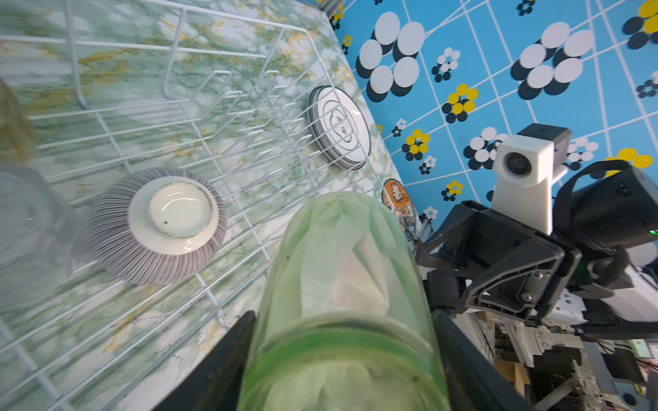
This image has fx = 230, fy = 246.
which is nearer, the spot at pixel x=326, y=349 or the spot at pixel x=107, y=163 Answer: spot at pixel x=326, y=349
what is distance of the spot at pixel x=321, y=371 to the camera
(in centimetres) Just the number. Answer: 6.5
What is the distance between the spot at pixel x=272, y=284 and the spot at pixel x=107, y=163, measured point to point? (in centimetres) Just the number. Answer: 25.9
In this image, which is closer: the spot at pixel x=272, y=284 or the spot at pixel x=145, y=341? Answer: spot at pixel x=272, y=284
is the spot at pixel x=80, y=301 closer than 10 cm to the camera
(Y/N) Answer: N
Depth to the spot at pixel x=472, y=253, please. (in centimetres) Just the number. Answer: 23.6
